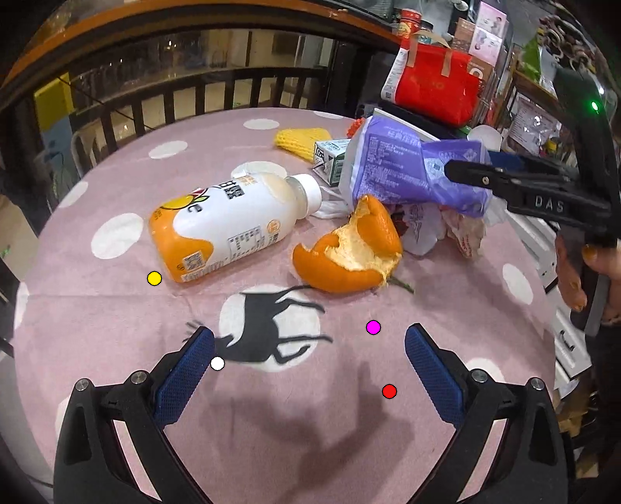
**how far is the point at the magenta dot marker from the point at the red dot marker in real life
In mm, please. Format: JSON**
{"estimate_mm": 51}

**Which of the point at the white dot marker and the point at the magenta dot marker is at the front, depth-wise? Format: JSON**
{"estimate": "point at the white dot marker"}

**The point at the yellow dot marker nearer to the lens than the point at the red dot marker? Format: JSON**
{"estimate": false}

